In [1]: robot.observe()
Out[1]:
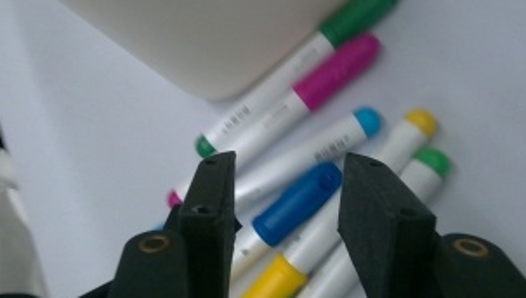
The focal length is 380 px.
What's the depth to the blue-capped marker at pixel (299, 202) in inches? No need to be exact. 7 inches.
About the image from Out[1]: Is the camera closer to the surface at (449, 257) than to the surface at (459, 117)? Yep.
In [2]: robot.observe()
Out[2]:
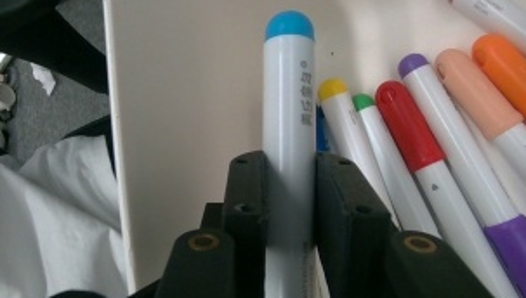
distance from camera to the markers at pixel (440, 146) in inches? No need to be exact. 7 inches.
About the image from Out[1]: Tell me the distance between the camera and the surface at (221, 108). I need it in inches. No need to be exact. 9 inches.
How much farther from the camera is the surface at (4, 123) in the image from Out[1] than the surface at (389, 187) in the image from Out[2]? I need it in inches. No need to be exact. 4 inches.
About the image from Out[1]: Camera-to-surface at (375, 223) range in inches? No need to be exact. 3 inches.
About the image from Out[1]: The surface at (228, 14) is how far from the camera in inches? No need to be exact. 6 inches.
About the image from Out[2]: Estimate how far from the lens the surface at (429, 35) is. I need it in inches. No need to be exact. 8 inches.
